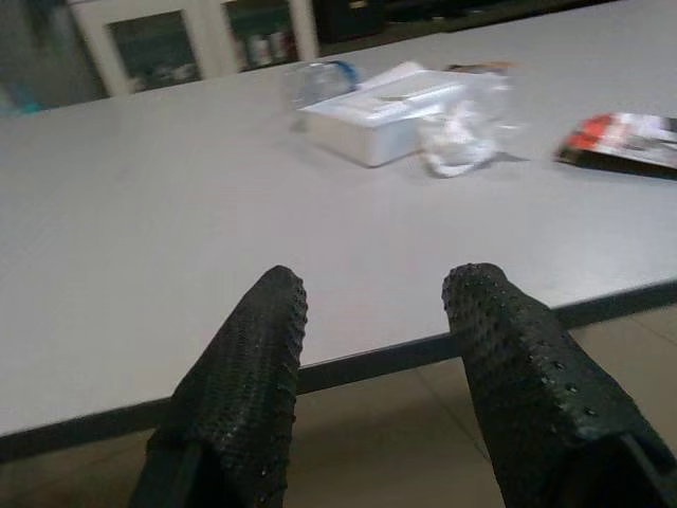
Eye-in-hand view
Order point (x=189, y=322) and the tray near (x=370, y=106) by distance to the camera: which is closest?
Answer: Point (x=189, y=322) is closest.
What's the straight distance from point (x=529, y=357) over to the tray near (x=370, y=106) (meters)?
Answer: Roughly 0.325 meters.
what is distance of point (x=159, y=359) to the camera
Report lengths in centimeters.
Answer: Around 20.1 centimeters.
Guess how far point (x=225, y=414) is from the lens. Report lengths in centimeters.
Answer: It's 5.8 centimeters away.
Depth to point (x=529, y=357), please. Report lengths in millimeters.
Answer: 65 millimeters or so.
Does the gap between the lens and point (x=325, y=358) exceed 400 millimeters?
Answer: no
